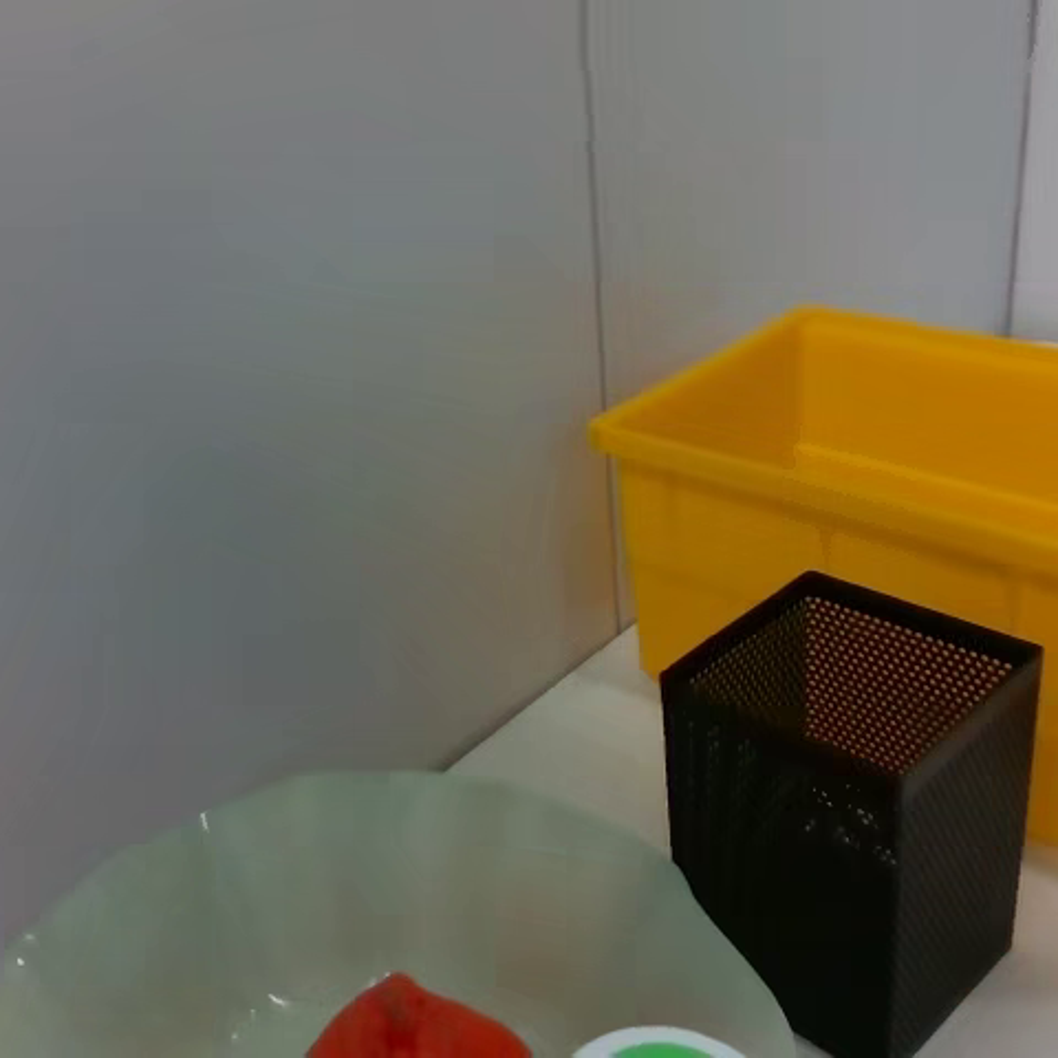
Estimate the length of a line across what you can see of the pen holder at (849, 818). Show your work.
Real span ≈ 9.7 cm
Edges: (669, 799), (1022, 835)
Span in pixels = √((1022 - 669)² + (835 - 799)²) = 355 px
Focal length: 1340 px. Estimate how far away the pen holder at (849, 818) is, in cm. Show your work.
Distance from the camera = focal length × real span / span in pixels = 1340 × 9.7 / 355 = 36.6 cm
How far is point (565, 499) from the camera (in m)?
0.54
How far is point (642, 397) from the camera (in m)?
0.51
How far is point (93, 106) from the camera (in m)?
0.35
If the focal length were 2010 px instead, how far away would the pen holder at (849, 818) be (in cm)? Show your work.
Distance from the camera = focal length × real span / span in pixels = 2010 × 9.7 / 355 = 54.9 cm
